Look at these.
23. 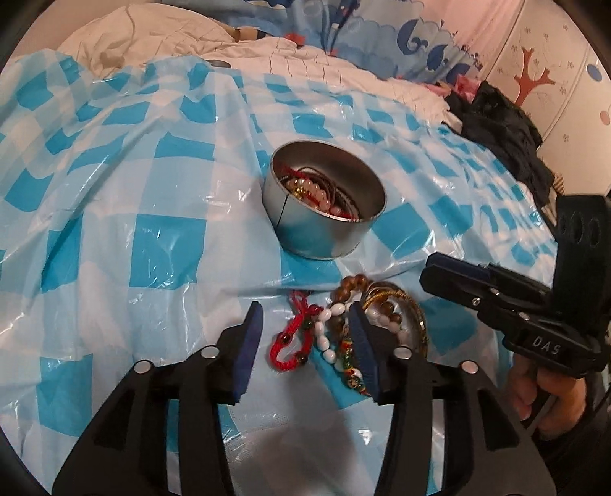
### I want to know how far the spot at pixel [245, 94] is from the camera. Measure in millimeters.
358 mm

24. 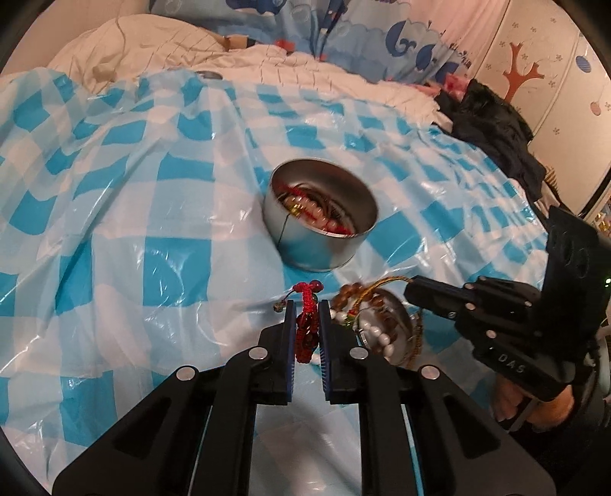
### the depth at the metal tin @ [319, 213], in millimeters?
193 mm

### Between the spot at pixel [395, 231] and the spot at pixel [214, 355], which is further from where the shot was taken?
the spot at pixel [395, 231]

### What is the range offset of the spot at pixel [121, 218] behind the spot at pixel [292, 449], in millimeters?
47 mm

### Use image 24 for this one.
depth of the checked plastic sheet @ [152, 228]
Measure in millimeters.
161 mm

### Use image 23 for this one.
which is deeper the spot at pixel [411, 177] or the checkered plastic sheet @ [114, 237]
the spot at pixel [411, 177]

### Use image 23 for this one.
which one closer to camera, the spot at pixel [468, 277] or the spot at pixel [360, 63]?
the spot at pixel [468, 277]

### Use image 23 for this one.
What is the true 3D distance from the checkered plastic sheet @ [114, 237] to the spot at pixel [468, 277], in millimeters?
241 mm

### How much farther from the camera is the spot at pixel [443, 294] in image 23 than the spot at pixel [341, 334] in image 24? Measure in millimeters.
36 mm

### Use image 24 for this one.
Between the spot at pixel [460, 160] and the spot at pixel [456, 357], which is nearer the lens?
the spot at pixel [456, 357]

